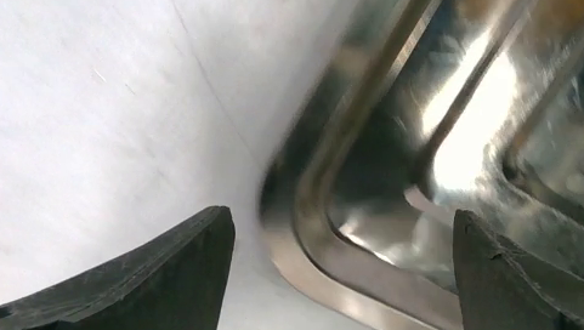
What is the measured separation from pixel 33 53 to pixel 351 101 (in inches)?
3.68

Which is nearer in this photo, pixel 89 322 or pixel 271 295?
pixel 89 322

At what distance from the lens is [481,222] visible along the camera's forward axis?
0.126 meters

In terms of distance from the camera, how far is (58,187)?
0.571 feet

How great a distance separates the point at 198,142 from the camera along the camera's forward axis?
16.7cm

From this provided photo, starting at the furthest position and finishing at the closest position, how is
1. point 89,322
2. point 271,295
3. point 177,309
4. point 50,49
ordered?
point 271,295 > point 50,49 > point 177,309 > point 89,322

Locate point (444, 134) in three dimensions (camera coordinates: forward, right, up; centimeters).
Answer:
(16.2, 4.9, 1.0)

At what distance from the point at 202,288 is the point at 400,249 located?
0.246ft

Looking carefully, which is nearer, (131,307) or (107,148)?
(131,307)

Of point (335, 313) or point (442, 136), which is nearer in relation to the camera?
point (442, 136)

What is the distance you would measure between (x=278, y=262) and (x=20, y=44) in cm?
10.1

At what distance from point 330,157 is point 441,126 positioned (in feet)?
0.118

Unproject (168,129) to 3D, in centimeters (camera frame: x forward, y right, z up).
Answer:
(16.6, -3.7, 1.1)

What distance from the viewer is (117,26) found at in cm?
15.8

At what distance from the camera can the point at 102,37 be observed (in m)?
0.159

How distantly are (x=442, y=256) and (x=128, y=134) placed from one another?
0.109m

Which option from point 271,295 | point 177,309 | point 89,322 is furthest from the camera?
point 271,295

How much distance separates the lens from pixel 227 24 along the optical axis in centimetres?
15.6

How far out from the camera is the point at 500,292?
0.304 ft

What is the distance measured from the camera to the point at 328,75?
15.8 centimetres

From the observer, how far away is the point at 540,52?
152mm

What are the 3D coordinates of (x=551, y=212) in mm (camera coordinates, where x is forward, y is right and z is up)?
(167, 88, -16)
